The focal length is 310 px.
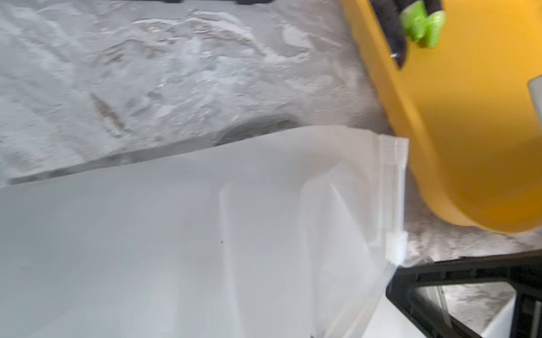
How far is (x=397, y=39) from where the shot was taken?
27.6 centimetres

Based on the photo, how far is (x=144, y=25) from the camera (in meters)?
0.334

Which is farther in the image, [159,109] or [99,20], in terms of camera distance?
[99,20]

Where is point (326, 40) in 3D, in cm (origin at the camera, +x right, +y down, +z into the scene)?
(5.8, -12.0, 32.0)

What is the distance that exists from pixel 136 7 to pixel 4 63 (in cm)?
12.2

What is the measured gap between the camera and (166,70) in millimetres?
319

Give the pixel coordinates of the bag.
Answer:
(124, 291)

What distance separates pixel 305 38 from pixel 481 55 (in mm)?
184

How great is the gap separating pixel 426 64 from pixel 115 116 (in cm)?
29.7

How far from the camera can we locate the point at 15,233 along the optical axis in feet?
0.923

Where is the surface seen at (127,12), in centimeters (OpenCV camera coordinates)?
(-13.2, -13.8, 33.9)

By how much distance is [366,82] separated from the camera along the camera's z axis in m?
0.305

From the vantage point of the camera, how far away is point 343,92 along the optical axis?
30.3cm

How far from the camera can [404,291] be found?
162 millimetres

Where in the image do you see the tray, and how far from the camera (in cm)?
(488, 120), 28.3 cm

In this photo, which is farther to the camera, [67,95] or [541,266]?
[67,95]

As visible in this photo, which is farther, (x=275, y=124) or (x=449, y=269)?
(x=275, y=124)

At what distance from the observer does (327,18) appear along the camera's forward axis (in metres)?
0.327

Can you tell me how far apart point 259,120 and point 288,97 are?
35 millimetres
